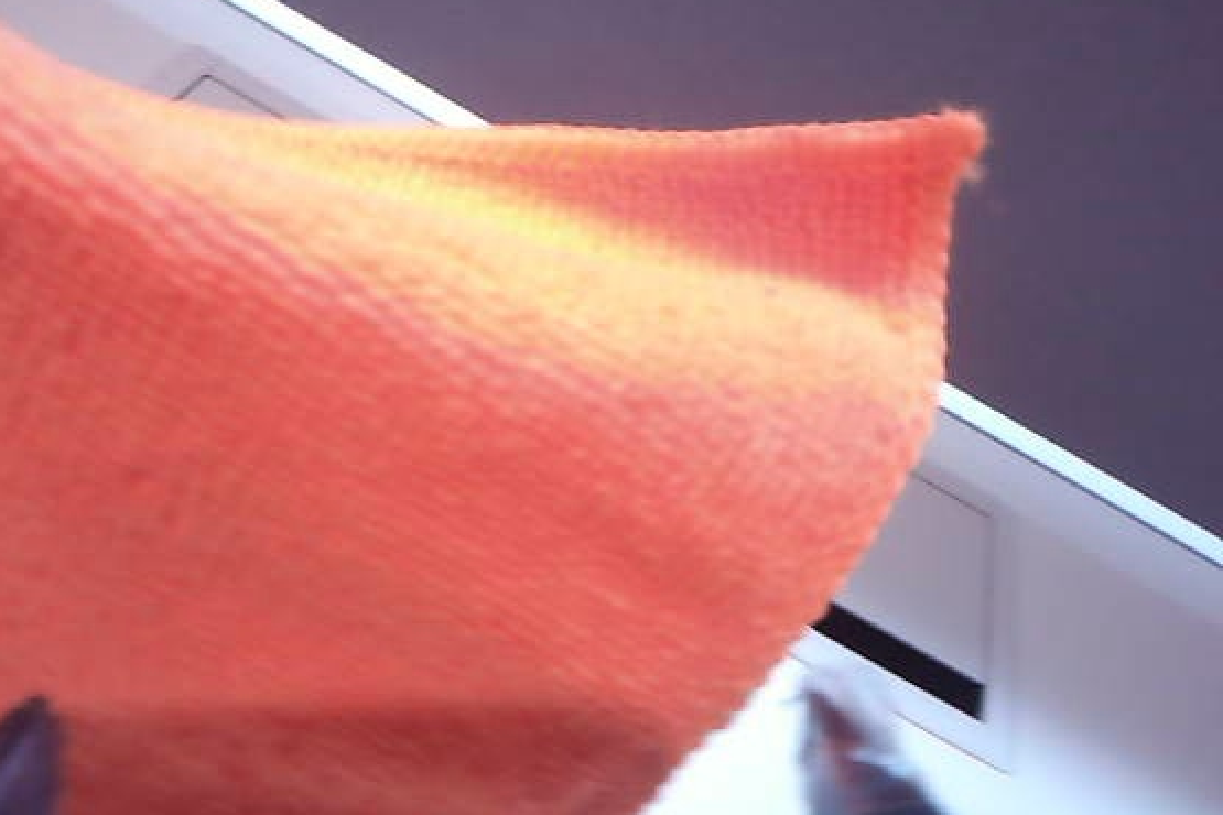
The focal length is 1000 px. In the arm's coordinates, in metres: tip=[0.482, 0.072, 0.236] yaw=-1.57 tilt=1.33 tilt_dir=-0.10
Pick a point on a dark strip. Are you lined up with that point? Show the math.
Dark strip: pixel (842, 626)
Where the gripper would land if lowered straight down: below the picture
Error right in the picture ≈ 0.201 m
Error up in the picture ≈ 0.134 m
Picture right, in the arm's axes = (cos(yaw), sin(yaw)) = (cos(-1.57), sin(-1.57)) = (0.001, -1.000)
Picture up, in the arm's axes = (-sin(yaw), cos(yaw)) = (1.000, 0.001)
Move = error right × picture right + error up × picture up = 0.201 × (0.001, -1.000) + 0.134 × (1.000, 0.001) = (0.134, -0.201) m
Target = tip + move = (0.482, 0.072) + (0.134, -0.201) = (0.616, -0.129) m
Distance to move = √(0.134² + (-0.201)²) = 0.242 m
Lined up (within 0.02 m)? 0.242 ≥ 0.02, so no
